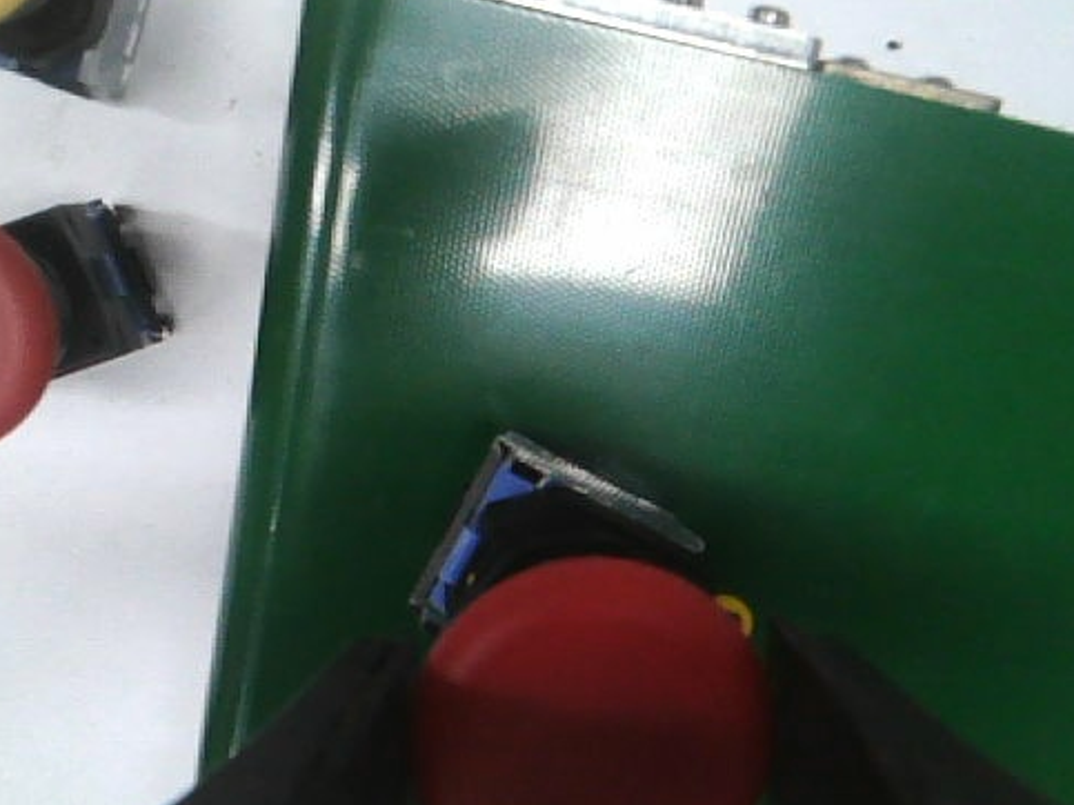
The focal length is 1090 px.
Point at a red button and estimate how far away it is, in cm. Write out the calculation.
Pixel: (592, 703)
Opposite edges: (416, 734), (768, 734)
Span in the image = 768 - 416 = 352 px
Real span ~ 3.9 cm
Depth = focal length * real span / span in the image = 1090 * 3.9 / 352 = 12.1 cm
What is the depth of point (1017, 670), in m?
0.199
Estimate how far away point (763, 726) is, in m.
0.121
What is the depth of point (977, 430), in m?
0.188
